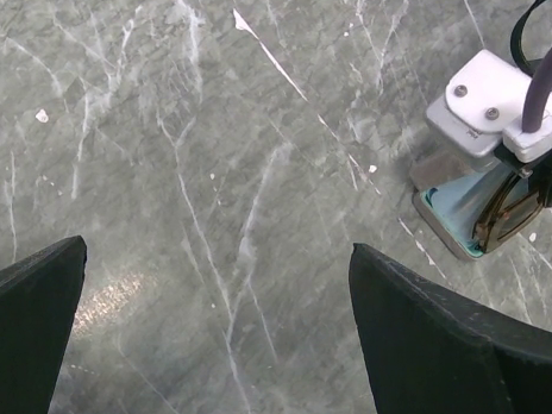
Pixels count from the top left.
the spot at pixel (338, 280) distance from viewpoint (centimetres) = 35.2
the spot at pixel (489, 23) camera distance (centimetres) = 43.7
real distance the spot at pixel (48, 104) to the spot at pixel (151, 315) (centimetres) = 17.6
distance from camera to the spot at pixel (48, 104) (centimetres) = 33.5
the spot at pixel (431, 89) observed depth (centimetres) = 40.7
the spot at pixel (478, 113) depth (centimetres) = 23.1
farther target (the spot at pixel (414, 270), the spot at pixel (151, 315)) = spot at pixel (414, 270)
